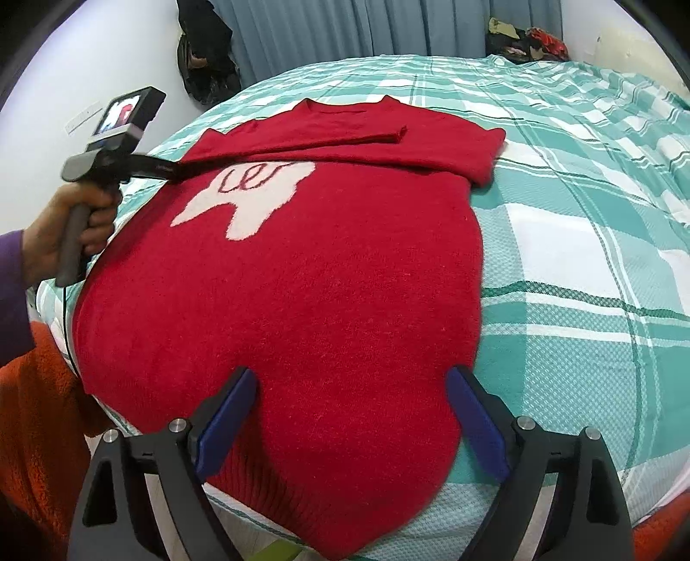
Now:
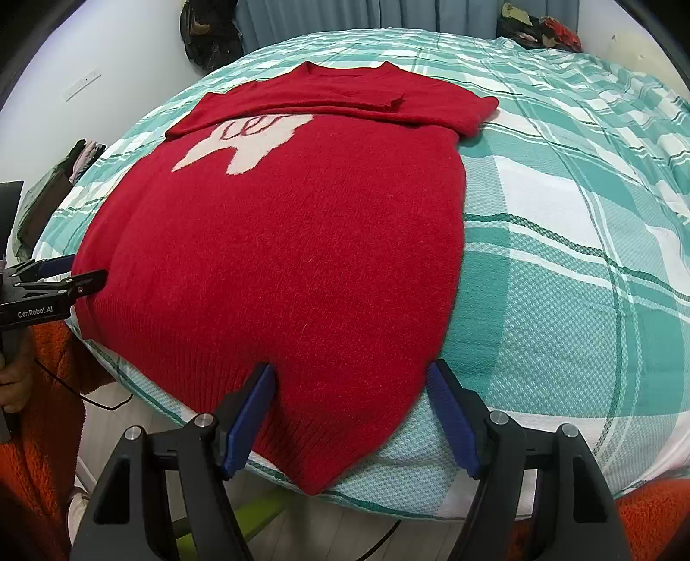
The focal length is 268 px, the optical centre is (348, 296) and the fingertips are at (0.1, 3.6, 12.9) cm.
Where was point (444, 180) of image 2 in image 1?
[461, 249]
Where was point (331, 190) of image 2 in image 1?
[342, 266]
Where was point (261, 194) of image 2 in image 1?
[265, 270]
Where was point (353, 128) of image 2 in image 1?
[359, 181]
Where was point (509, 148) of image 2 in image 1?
[519, 189]
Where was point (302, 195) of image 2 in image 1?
[311, 274]
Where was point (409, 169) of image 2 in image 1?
[423, 234]
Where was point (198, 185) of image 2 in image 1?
[197, 249]
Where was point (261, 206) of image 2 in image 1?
[266, 285]
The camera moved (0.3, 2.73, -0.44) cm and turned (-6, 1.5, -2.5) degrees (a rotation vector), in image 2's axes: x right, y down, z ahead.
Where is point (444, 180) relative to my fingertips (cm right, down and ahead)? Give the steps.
Same point in image 1: (461, 249)
Lens distortion: too large to triangulate
Depth: about 13.6 cm
Right of the camera: about 5.5 cm
Down from the camera: about -6.7 cm
From the fingertips = (right, down, depth) - fingertips = (5.5, -6.7, 13.6) - (0.1, 3.6, 12.9) = (5.4, -10.3, 0.7) cm
Would closing now pinch that exact spot? no
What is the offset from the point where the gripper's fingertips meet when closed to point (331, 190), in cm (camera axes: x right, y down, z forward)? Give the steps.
Same point in image 1: (342, 266)
Lens distortion: too large to triangulate
Depth: about 13.5 cm
Right of the camera: about -0.9 cm
Down from the camera: about -5.7 cm
From the fingertips = (right, down, depth) - fingertips = (-0.9, -5.7, 13.5) - (0.1, 3.6, 12.9) = (-1.0, -9.3, 0.6) cm
Would closing now pinch that exact spot? no
